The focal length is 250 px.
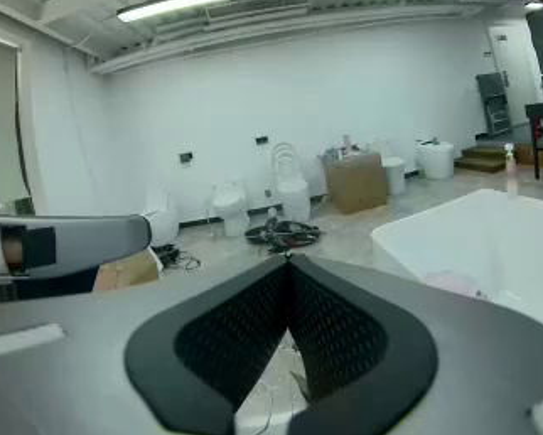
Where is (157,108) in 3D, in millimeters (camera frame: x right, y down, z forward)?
(-1671, -1457, 3274)

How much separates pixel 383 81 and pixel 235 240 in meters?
3.040

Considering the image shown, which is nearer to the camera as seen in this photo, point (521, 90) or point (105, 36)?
point (105, 36)

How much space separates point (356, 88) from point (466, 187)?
2.027m

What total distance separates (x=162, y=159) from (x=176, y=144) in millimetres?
301

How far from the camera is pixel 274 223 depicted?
109.84 inches

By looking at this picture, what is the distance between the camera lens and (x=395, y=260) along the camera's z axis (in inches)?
35.85

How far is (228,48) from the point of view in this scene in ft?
9.726

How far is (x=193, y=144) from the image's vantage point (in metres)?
3.432

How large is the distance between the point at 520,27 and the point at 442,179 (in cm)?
407.1

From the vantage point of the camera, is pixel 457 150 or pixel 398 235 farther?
pixel 457 150

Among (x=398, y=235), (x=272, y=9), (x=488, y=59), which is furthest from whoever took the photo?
(x=488, y=59)

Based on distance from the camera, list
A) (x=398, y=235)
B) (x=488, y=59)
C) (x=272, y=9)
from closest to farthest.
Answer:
1. (x=398, y=235)
2. (x=272, y=9)
3. (x=488, y=59)

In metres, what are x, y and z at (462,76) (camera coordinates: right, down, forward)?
(3.248, -2.140, 3.122)

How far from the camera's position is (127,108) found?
326.8 centimetres

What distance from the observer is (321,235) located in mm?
2629

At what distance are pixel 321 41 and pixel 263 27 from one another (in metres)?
0.967

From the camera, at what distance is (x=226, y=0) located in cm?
213.2

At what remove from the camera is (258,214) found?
3.713 meters

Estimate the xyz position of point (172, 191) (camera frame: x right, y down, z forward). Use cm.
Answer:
(-142.5, -32.7, 363.1)

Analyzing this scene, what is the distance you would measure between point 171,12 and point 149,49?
0.556 metres

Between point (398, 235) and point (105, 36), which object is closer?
point (398, 235)

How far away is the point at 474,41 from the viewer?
2.920 m
